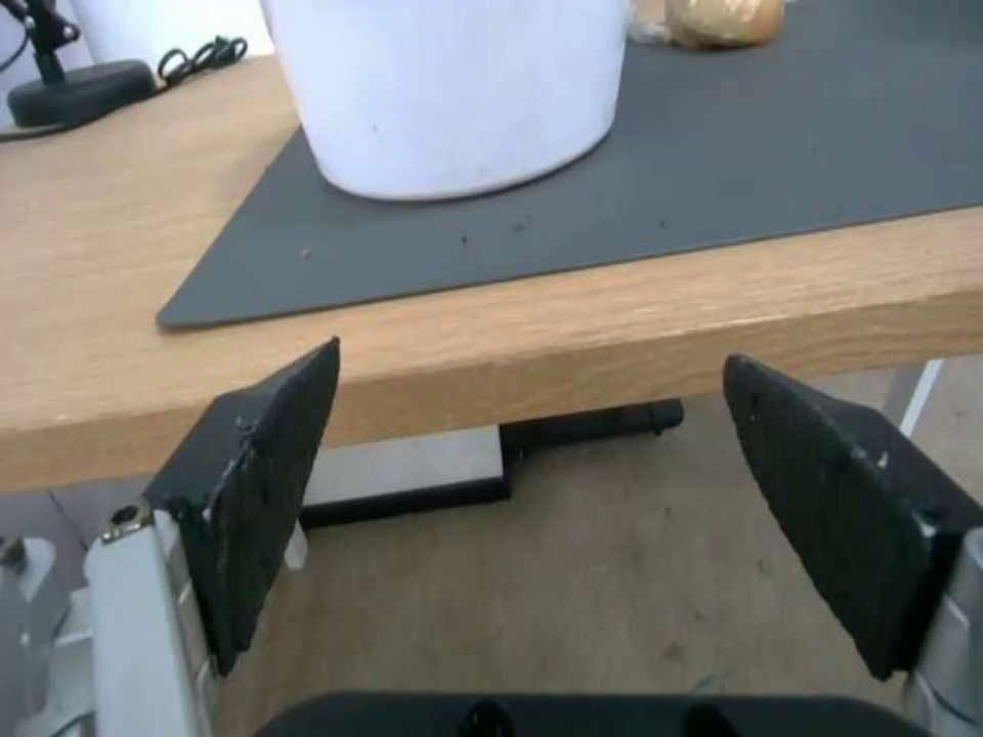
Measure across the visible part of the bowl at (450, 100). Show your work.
Actual size ≈ 18.3 cm
Edge pixels: (294, 100), (616, 100)
Apparent size = 616 − 294 = 322 px
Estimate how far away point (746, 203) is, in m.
0.24
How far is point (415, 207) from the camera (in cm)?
27.1
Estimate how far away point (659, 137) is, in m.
0.30
